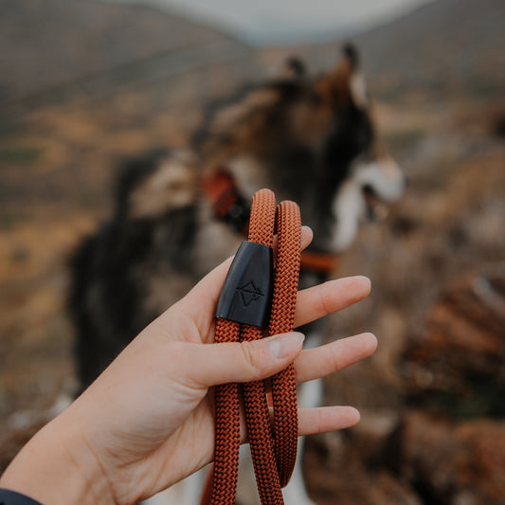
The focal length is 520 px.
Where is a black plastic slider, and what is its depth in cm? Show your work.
Pixel: (248, 286)
Opposite edges: (240, 322), (258, 243)
Size in pixels = √((258 - 240)² + (322 - 243)²) = 81 px
Actual size ≈ 4.3 cm
Distance from the camera = focal length · actual size / size in pixels = 520 · 4.3 / 81 = 27.6 cm
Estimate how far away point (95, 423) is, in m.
0.26
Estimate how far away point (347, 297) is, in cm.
30.8
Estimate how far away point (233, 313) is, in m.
0.27
